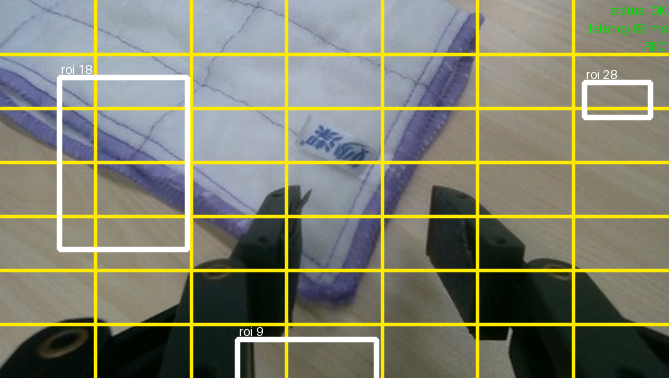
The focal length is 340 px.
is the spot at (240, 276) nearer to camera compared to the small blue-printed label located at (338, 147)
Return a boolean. True
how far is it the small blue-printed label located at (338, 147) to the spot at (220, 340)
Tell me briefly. About 9.5 cm apart.
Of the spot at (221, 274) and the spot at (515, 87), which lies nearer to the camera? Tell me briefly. the spot at (221, 274)
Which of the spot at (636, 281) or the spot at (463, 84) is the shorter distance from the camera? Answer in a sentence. The spot at (636, 281) is nearer the lens.
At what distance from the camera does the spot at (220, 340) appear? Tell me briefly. 4.9 cm, roughly.
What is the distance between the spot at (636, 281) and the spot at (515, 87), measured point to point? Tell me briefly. About 8.6 cm, straight-line.
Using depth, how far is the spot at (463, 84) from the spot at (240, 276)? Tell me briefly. Approximately 12.7 cm.
